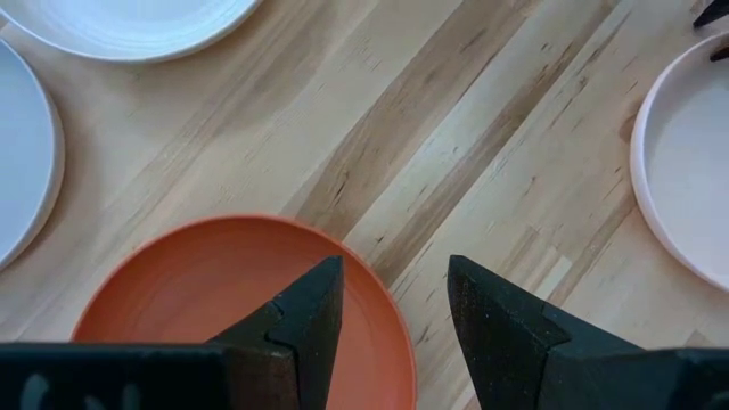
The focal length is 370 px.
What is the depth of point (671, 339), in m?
0.253
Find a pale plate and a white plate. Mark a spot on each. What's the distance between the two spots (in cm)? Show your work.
Pale plate: pixel (679, 149), depth ≈ 26.4 cm
White plate: pixel (115, 30), depth ≈ 24.3 cm
Gap in the image plane ≈ 40.1 cm
Depth gap = 26.4 − 24.3 = 2.1 cm
Distance = √(gap in the image plane² + depth gap²) = √(40.1² + 2.1²) = 40.2 cm
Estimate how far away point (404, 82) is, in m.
0.257
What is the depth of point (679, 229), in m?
0.259
